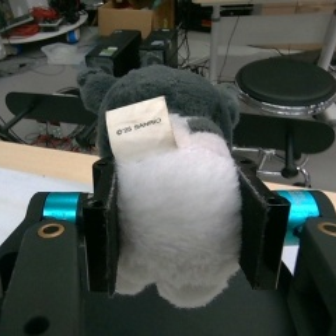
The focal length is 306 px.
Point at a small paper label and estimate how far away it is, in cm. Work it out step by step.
Position in the image: (140, 126)
Opposite edges: (109, 139), (170, 122)
Size in the image = √((170 - 109)² + (139 - 122)²) = 63 px
Physical size ≈ 2.0 cm
Distance from the camera = focal length · physical size / size in the image = 306 · 2.0 / 63 = 9.7 cm
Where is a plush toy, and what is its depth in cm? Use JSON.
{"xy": [172, 210], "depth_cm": 8.5}
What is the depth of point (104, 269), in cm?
7.8
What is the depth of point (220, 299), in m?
0.300
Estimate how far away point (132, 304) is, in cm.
30.6
